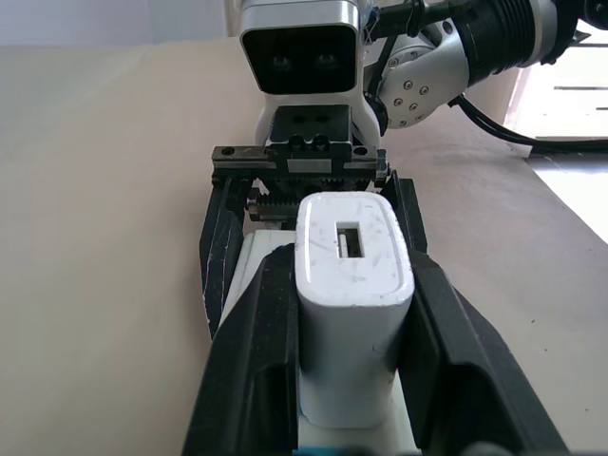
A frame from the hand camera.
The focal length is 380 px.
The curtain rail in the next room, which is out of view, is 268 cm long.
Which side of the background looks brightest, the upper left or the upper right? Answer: The upper right
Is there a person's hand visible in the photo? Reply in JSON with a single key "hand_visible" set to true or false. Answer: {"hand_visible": false}
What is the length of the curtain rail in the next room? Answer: 268 cm
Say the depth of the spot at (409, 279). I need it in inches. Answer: 2.8 inches.
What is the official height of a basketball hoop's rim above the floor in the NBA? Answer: 10 feet (about 3.05 m)
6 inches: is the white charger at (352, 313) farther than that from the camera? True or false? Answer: False
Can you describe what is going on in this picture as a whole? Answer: A white block with a rectangular slot in its end is between the dark fingers of a gripper in the foreground. Behind it is a white and black robot arm with another dark gripper facing the camera. They are over a plain, pale surface, with a brighter area at the right edge.
